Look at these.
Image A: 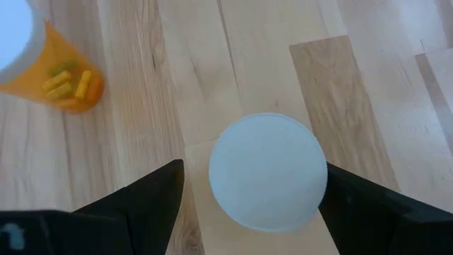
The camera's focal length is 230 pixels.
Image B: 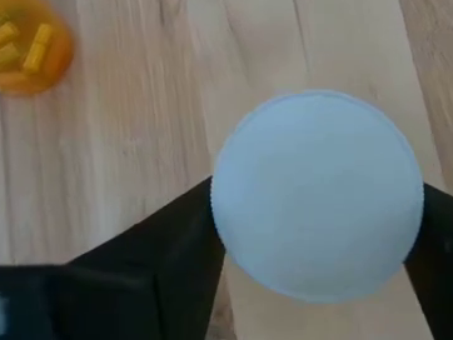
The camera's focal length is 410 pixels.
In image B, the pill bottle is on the right.
